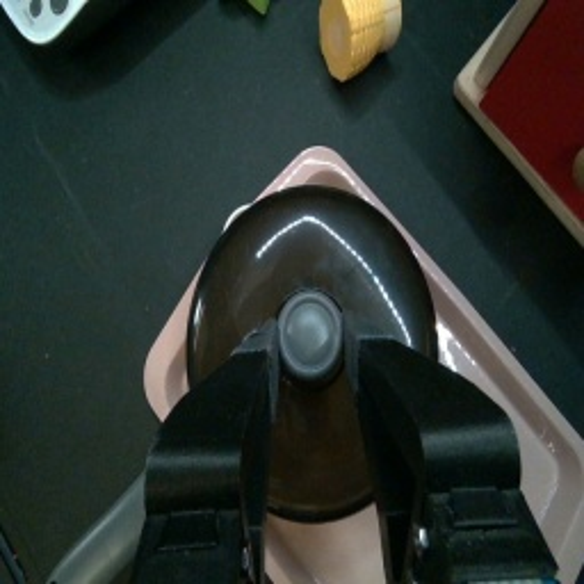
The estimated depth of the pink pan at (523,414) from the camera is 7.9 in.
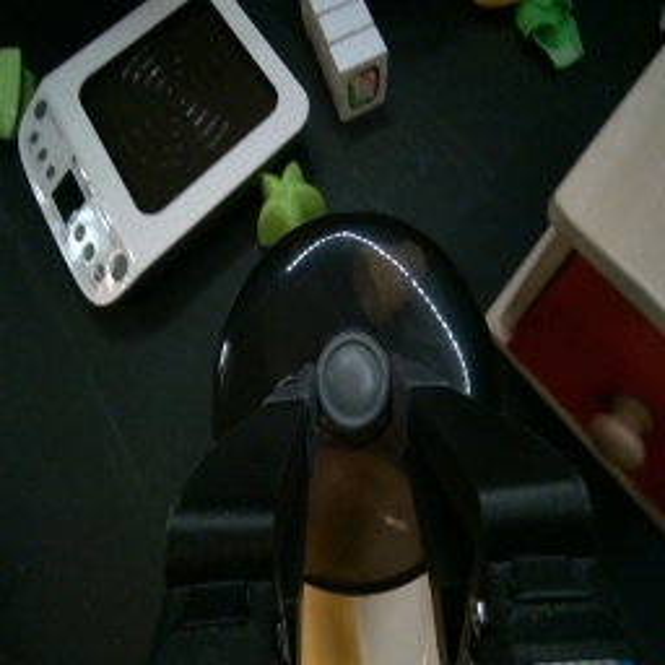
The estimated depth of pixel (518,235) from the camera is 11.0 in.
